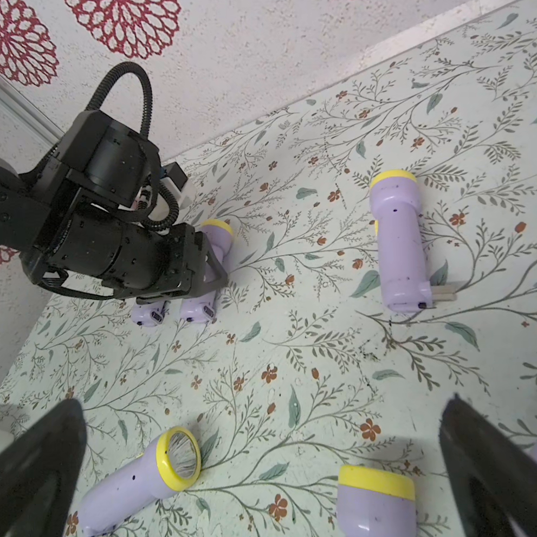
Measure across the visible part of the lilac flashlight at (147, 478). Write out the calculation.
Real size: about 12.2 cm
Edge pixels: (79, 524), (197, 446)
Size in the image = sqrt((197 - 79)^2 + (524 - 446)^2) = 141 px
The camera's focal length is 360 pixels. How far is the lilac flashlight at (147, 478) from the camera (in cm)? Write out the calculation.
Distance from the camera = focal length * real size / size in the image = 360 * 12.2 / 141 = 31.1 cm
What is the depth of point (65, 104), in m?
0.79
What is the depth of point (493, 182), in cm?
32.9
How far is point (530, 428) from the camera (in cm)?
22.0
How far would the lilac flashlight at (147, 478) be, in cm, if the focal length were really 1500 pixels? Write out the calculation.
Distance from the camera = focal length * real size / size in the image = 1500 * 12.2 / 141 = 129.8 cm
